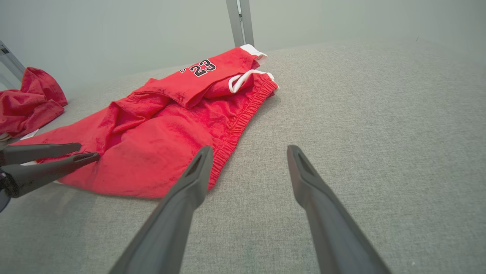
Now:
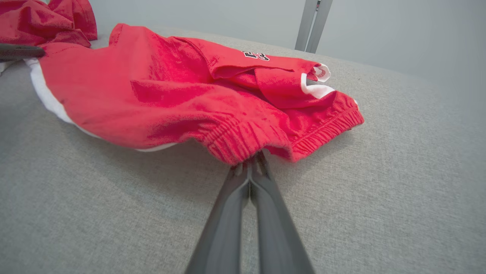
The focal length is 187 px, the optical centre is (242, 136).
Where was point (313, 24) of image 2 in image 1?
[244, 33]
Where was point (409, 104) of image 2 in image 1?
[314, 63]
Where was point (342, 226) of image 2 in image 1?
[268, 152]
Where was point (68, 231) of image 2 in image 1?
[83, 227]
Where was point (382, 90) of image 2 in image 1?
[294, 61]
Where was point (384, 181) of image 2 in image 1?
[295, 117]
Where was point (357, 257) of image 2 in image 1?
[281, 166]
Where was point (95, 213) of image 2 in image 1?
[99, 208]
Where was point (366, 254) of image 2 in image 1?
[287, 162]
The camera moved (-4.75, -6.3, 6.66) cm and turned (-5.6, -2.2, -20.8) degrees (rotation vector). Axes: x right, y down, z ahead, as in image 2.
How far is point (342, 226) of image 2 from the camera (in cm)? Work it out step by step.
Match in image 1: (268, 152)
Lens distortion: small
Without the rotation = (268, 152) rotated by (5.6, 2.2, 20.8) degrees = (271, 144)
Shift in y = 144 - 226 = -82 px
Pixels from centre = 144 - 136 = 8 px
Depth = (focal length * move down - pixels from centre * move ahead) / shift = (187 * (-6.3) - 8 * 6.66) / (-82) = (-1178.1 - 53.28) / (-82) = -1231.38 / (-82) = 15.0 cm
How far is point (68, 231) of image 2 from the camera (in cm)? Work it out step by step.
Match in image 1: (83, 227)
Lens distortion: too large to triangulate
Depth ≈ 14.3 cm
